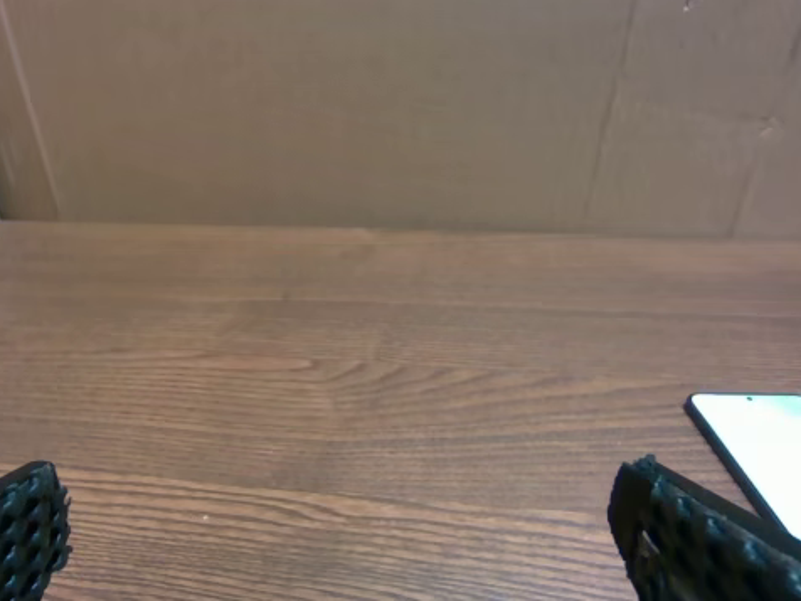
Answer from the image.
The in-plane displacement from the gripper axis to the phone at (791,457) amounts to 25.9 centimeters right and 14.0 centimeters down.
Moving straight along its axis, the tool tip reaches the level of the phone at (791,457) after 16.2 centimeters.
